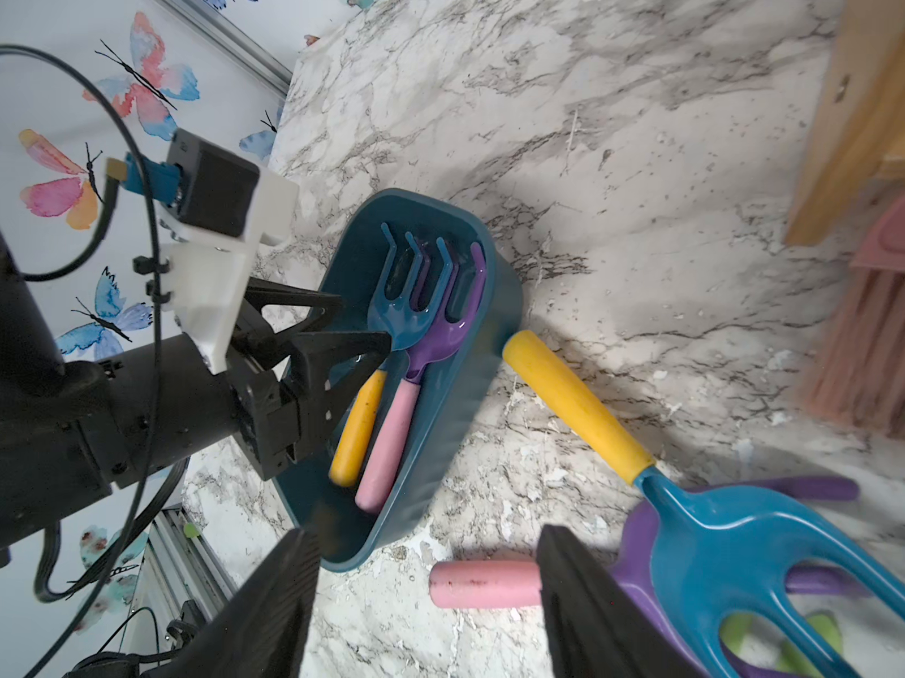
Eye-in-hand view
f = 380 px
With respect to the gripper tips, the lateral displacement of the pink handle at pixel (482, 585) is 1.5 inches right.
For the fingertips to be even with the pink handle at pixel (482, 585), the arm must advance 3.1 inches.
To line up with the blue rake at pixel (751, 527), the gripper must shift right.
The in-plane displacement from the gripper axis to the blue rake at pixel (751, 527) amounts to 5.5 inches right and 2.0 inches down.
